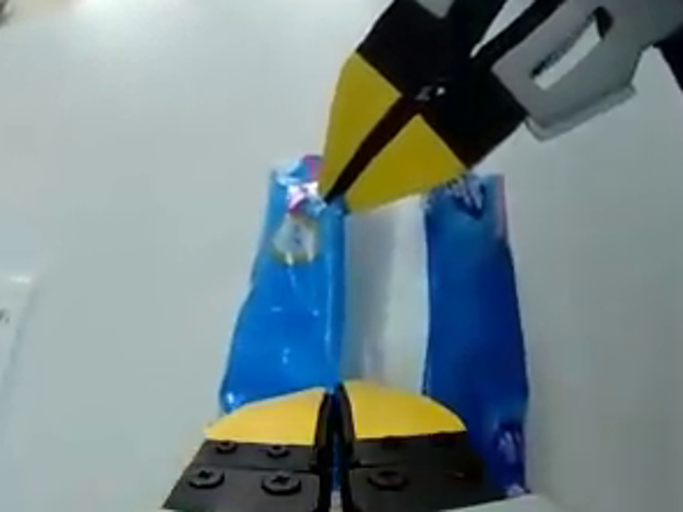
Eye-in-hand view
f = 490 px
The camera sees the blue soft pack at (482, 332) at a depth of 14.3 cm.
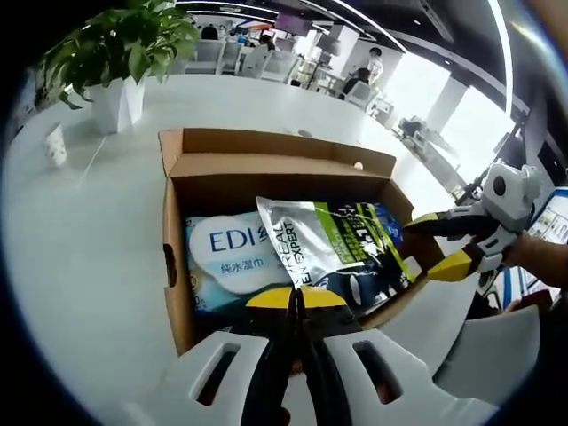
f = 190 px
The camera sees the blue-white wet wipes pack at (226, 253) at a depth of 13.6 cm.
